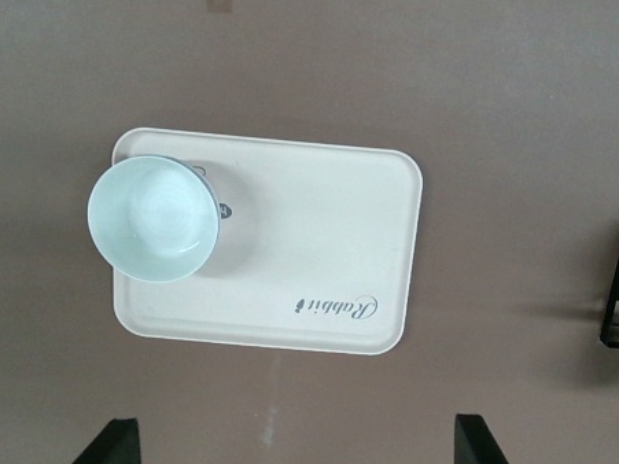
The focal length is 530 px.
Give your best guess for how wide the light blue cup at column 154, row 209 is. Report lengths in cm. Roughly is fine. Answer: 12 cm
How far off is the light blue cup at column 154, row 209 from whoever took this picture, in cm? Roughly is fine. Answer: 52 cm
